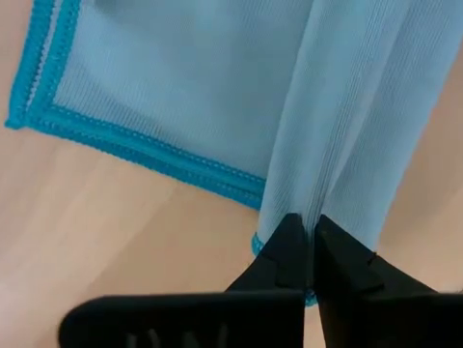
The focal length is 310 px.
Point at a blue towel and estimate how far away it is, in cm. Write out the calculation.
Location: (265, 97)
Edges: (7, 123), (424, 123)
Apparent span = 424 - 7 = 417 px
Physical span ≈ 16.1 cm
Distance from the camera = focal length * physical span / apparent span = 310 * 16.1 / 417 = 12.0 cm
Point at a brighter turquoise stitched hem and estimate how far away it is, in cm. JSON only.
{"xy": [53, 120], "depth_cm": 11.5}
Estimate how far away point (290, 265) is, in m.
0.07
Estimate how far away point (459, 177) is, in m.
0.14
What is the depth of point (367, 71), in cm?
11.4
